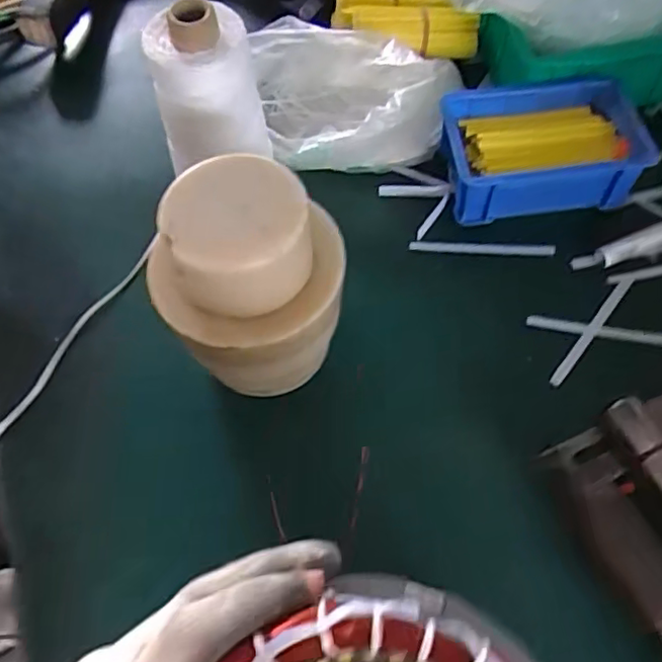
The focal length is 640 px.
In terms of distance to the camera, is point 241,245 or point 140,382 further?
point 140,382

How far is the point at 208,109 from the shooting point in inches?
15.98

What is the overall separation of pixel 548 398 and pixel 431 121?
22.8 centimetres

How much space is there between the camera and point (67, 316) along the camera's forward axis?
1.600ft

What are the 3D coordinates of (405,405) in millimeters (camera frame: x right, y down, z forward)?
(54, 54, 465)

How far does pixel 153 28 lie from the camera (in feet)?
1.274

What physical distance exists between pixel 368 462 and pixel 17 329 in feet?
0.928

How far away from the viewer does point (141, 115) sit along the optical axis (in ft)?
1.902

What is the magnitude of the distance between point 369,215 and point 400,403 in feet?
0.509

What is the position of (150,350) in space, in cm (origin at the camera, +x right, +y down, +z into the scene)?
(-13.7, 1.5, 48.3)

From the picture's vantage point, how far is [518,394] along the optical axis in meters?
0.438

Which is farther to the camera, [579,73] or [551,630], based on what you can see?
[579,73]

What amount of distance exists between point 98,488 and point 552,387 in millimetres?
332

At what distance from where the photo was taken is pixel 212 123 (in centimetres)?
42.8

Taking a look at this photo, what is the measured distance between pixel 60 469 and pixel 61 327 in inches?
4.15

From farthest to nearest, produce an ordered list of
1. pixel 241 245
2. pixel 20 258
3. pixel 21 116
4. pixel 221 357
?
pixel 21 116 → pixel 20 258 → pixel 221 357 → pixel 241 245

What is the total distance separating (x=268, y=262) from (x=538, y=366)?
0.728 ft

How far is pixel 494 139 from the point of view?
49.1 centimetres

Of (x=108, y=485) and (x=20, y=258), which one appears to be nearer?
(x=108, y=485)

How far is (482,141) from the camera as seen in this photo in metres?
0.488

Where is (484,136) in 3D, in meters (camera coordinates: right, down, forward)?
(0.118, -0.150, 0.490)

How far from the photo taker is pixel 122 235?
0.525 meters

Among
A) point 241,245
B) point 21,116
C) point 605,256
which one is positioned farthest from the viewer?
point 21,116
